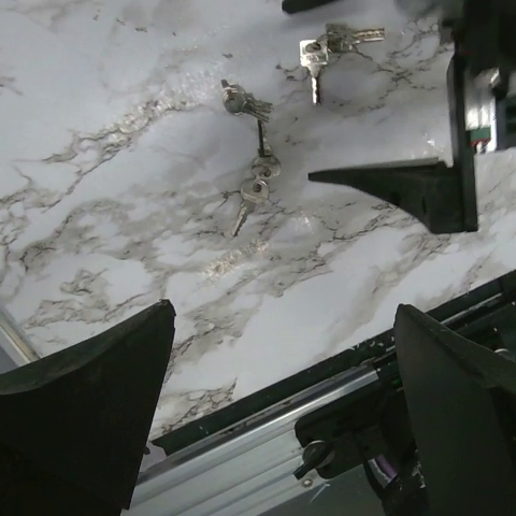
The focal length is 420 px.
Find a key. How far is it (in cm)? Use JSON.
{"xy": [314, 54], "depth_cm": 27.8}
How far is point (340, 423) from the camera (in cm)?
36.9
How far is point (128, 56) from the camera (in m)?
0.262
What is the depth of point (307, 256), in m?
0.323
